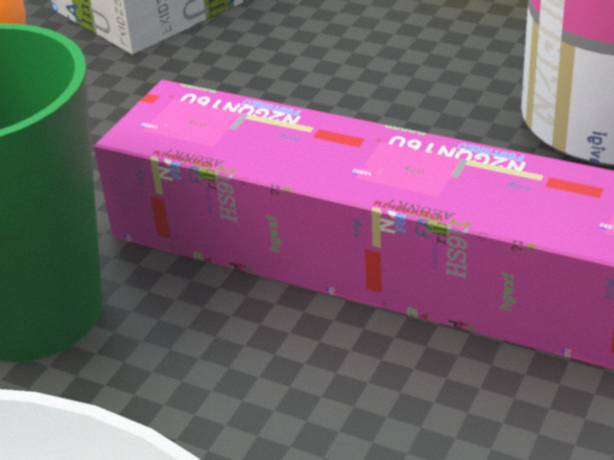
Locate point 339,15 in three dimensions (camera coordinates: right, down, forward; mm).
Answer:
(15, -98, 534)

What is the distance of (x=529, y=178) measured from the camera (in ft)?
1.180

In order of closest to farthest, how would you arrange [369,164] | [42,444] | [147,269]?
1. [42,444]
2. [369,164]
3. [147,269]

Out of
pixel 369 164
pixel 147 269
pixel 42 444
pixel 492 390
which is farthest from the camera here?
pixel 147 269

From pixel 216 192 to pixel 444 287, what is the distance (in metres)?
0.080

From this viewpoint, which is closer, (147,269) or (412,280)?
(412,280)

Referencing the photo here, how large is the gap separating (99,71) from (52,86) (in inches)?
5.97

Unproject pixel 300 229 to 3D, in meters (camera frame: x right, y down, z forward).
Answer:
(-0.002, 0.000, 0.371)

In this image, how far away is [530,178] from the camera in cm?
36.0

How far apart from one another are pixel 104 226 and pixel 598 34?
0.609 feet

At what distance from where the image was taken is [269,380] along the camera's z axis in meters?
0.355

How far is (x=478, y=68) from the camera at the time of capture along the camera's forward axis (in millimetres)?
491

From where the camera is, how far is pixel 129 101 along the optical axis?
487 mm

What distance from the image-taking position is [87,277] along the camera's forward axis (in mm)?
364

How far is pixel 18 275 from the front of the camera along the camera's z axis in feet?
1.121

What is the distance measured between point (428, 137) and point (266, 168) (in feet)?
0.178

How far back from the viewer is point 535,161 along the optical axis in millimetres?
366

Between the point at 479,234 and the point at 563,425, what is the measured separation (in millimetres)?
60

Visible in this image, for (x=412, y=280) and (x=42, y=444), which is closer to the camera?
(x=42, y=444)

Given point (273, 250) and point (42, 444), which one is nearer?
point (42, 444)

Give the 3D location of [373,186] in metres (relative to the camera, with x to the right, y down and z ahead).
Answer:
(0.021, -0.014, 0.361)

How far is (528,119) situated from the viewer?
1.458ft

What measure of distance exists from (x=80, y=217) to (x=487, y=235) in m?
0.121
